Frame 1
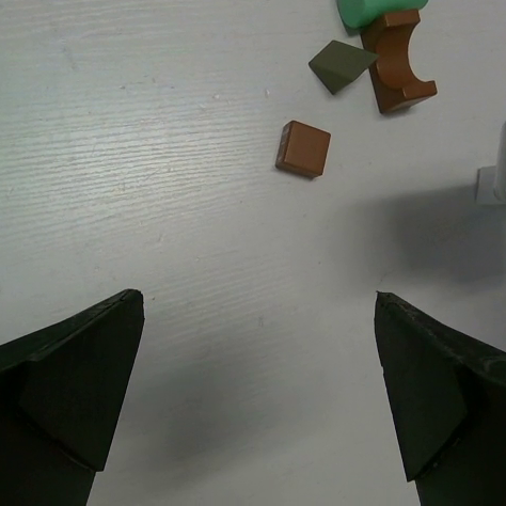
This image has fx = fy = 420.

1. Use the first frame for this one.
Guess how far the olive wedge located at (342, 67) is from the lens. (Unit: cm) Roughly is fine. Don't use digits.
Twenty-eight centimetres.
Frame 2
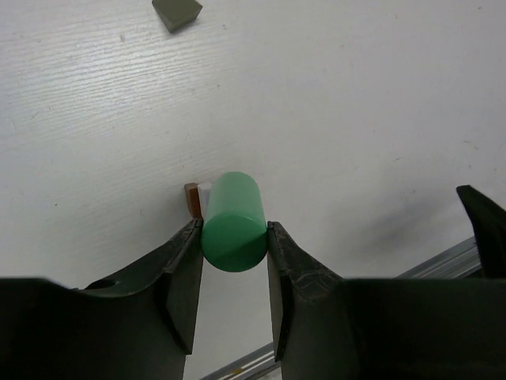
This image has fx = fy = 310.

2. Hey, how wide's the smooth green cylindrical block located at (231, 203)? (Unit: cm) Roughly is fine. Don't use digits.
Three centimetres.
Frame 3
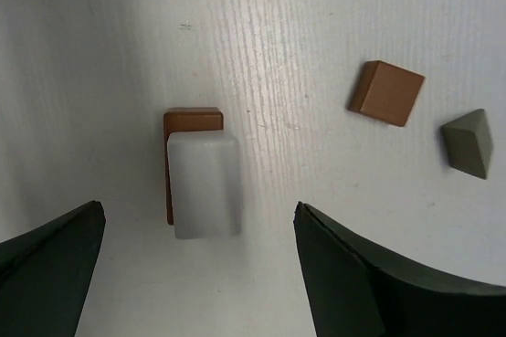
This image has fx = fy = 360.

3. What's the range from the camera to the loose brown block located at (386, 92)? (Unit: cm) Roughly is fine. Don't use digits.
Nineteen centimetres.
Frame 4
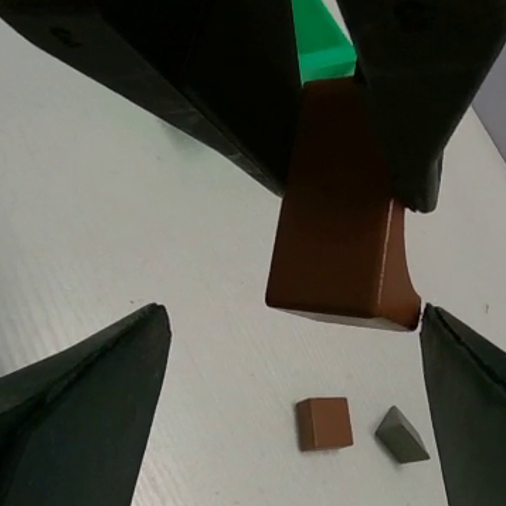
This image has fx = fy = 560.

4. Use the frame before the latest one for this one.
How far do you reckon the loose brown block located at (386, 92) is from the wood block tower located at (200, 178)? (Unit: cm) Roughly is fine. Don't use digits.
Twelve centimetres.
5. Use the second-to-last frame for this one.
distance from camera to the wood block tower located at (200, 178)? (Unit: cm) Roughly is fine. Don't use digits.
Fifteen centimetres.
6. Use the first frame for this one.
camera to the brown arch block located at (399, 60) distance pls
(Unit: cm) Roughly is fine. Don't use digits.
Thirty centimetres.
